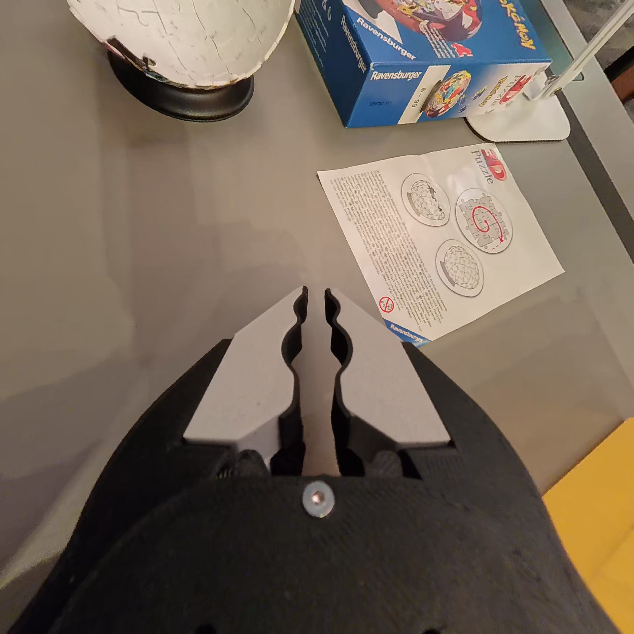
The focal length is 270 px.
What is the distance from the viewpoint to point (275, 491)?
0.051 metres

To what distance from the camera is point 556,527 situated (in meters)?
0.165

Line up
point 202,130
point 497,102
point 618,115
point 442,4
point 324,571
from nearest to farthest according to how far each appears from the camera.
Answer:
point 324,571 < point 202,130 < point 442,4 < point 497,102 < point 618,115

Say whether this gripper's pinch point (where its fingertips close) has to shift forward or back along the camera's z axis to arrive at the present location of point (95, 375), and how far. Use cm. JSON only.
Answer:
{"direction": "back", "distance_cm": 2.0}

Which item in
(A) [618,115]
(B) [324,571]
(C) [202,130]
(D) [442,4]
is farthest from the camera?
(A) [618,115]

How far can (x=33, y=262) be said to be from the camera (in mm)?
136

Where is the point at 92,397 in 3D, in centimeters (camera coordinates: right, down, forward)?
(-11.0, 4.0, 13.1)

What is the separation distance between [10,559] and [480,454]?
0.607ft

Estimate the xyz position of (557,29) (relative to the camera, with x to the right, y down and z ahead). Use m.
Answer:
(0.343, -0.409, 0.379)

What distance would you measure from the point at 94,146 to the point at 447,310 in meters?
0.258

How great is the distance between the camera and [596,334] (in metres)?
0.252

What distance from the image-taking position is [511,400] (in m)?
0.206

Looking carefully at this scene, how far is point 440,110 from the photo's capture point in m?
0.238

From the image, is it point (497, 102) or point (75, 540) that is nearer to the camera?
point (75, 540)

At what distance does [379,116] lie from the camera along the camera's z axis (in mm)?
217

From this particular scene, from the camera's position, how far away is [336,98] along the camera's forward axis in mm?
216

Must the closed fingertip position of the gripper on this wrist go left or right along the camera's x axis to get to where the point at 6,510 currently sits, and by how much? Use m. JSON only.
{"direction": "left", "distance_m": 0.133}

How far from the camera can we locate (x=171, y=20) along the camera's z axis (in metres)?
0.180

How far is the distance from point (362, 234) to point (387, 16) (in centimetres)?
15.3

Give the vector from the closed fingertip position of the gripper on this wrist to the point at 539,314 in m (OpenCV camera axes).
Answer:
(0.197, 0.013, 0.084)

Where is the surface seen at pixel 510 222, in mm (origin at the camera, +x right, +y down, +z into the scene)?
(184, -90, 254)

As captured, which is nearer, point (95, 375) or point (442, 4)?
point (95, 375)

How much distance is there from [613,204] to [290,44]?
0.398 meters

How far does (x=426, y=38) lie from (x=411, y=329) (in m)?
0.213

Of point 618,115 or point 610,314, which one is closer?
point 610,314

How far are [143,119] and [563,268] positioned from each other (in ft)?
1.226

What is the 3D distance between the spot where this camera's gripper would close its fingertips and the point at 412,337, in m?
0.085
